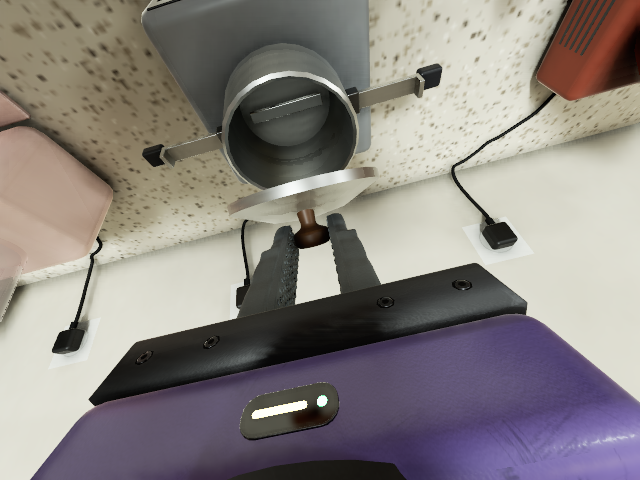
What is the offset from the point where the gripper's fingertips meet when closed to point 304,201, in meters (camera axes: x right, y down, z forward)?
(-0.004, -0.021, -0.028)

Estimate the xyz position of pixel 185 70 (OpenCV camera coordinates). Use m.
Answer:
(-0.121, -0.153, 0.223)

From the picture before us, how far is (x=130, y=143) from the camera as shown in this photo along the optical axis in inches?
13.84

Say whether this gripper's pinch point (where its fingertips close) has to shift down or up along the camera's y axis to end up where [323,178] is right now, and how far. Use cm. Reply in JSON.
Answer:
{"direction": "up", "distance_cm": 3.3}

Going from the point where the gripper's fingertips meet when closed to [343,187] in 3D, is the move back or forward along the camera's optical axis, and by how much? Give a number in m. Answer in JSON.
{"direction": "back", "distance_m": 0.027}

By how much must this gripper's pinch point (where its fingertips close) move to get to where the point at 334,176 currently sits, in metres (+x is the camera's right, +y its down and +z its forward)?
(0.014, -0.034, -0.037)

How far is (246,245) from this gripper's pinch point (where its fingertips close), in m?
0.362

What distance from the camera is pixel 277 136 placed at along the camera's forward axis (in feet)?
0.936

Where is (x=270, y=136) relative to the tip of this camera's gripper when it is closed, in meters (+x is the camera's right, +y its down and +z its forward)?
(-0.051, -0.115, 0.098)

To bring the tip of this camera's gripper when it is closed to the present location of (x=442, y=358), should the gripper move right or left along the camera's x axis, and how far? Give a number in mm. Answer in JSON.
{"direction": "right", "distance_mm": 30}

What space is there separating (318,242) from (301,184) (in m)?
0.041

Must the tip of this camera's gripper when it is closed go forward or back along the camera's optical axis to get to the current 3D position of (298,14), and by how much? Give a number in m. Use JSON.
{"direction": "forward", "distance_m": 0.020}

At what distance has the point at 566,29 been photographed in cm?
30.4

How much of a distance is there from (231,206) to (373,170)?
102 mm

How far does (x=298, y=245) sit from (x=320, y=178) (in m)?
0.049

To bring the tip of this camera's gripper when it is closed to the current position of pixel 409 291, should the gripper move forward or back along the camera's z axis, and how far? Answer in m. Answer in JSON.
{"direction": "back", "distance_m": 0.117}

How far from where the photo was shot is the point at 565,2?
303 millimetres

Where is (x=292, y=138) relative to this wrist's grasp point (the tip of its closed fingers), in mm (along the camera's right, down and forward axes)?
(-27, -115, 105)

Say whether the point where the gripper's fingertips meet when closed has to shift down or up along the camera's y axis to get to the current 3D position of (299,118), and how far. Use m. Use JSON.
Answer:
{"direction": "up", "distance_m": 0.130}

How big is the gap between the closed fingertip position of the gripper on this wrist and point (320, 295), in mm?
261
